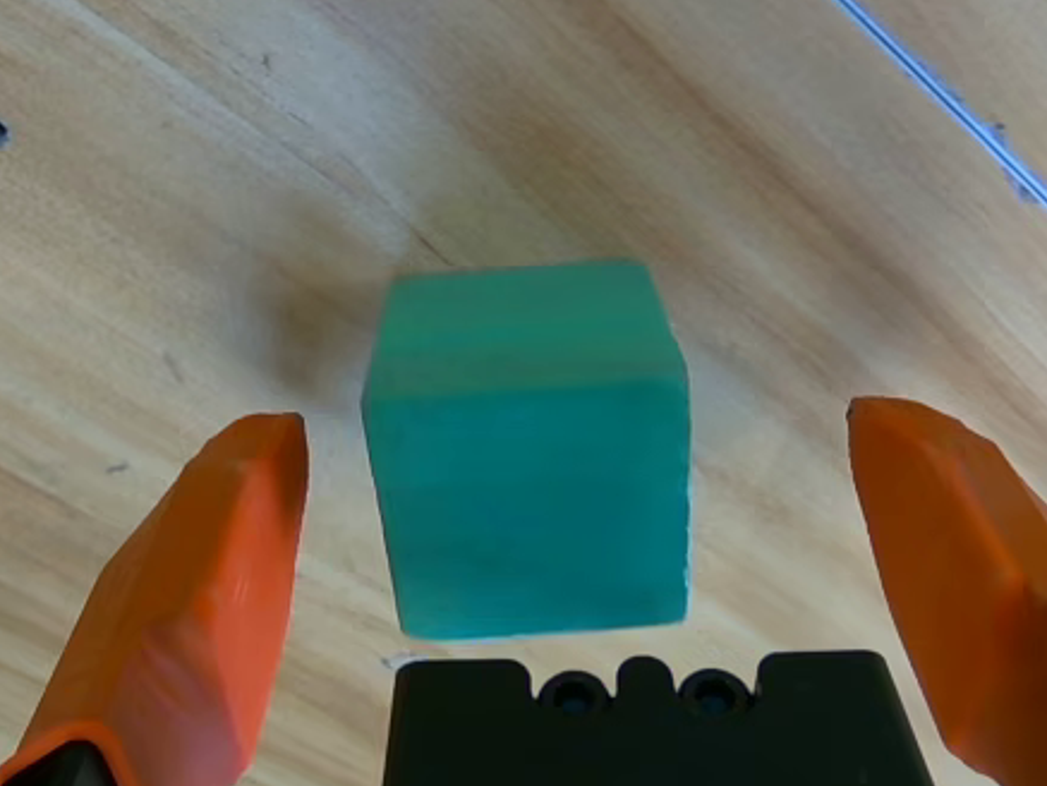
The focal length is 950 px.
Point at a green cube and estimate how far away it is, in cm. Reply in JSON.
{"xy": [533, 446], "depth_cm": 11.7}
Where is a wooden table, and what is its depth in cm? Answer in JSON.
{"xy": [118, 94], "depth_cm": 13.5}
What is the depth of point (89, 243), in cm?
14.5
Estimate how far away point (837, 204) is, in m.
0.14
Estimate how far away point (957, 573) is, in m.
0.11
